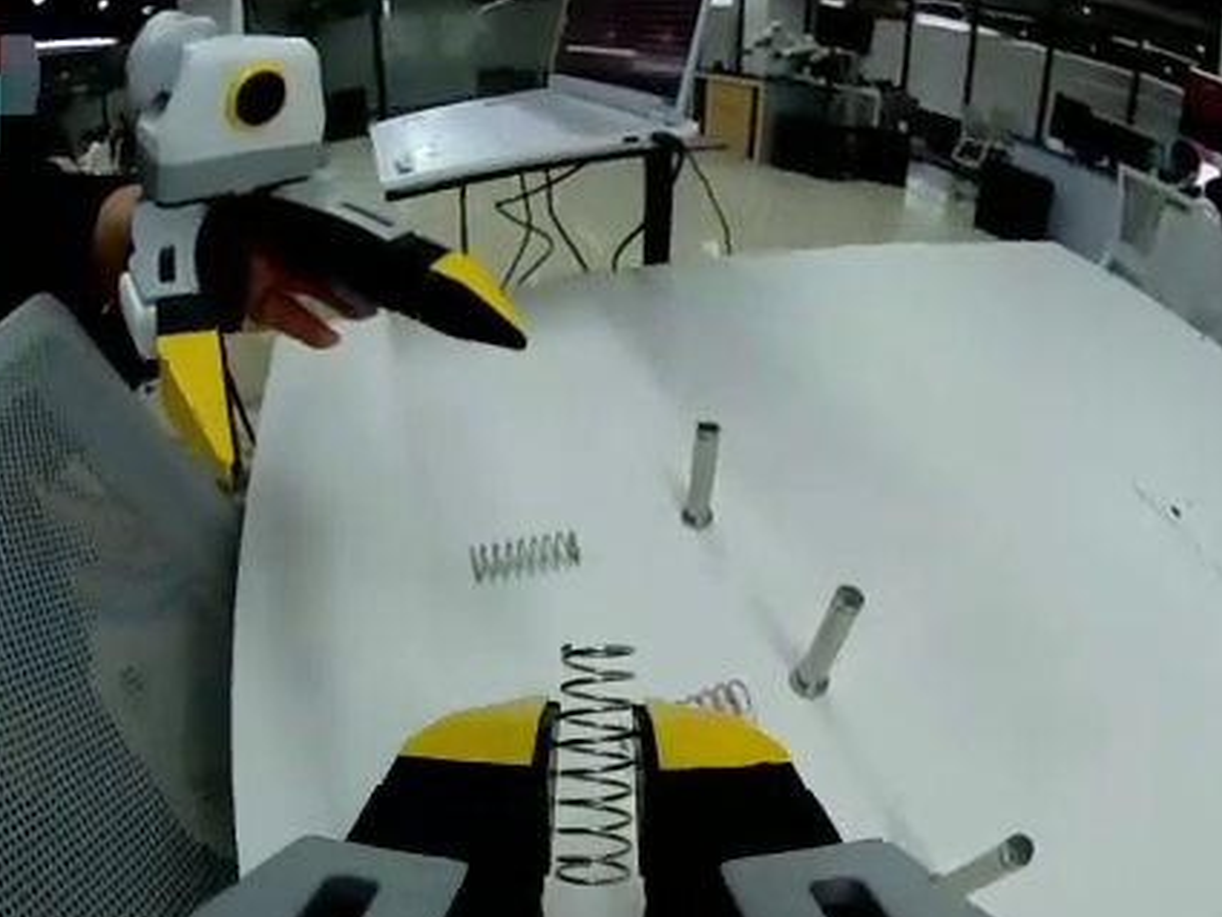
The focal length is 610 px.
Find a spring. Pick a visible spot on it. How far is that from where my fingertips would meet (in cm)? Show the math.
Where the fingertips would meet: at (604, 717), depth ≈ 12.5 cm
Spring: at (533, 556), depth ≈ 29.7 cm
Ahead = object depth − fingertip depth = 29.7 − 12.5 = 17.2 cm
Right of the fingertips ≈ -3.0 cm
Down from the fingertips ≈ -0.4 cm
Distance = √(ahead² + right² + down²) = √(17.2² + (-3.0)² + (-0.4)²) = 17.5 cm
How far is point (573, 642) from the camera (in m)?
0.254
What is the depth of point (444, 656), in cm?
24.9
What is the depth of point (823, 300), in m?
0.540
